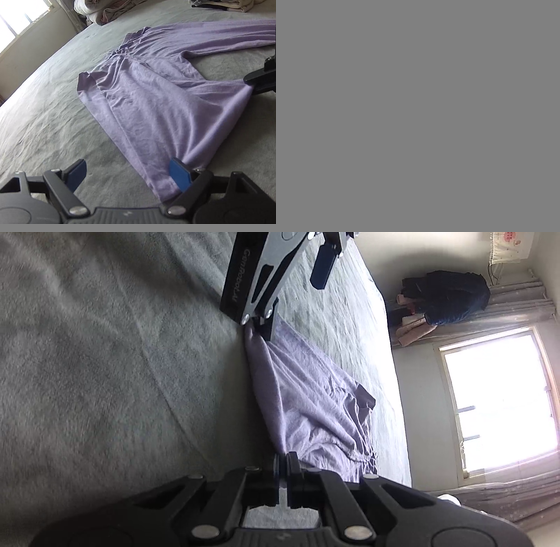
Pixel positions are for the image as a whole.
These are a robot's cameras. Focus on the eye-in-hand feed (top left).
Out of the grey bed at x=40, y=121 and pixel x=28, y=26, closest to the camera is the grey bed at x=40, y=121.
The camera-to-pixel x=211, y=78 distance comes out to 19.9 cm.
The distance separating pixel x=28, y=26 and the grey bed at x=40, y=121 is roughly 233.9 cm.
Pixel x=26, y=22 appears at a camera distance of 182.1 cm.
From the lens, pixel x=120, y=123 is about 22.0 cm away.
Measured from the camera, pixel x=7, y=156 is 35.6 cm away.
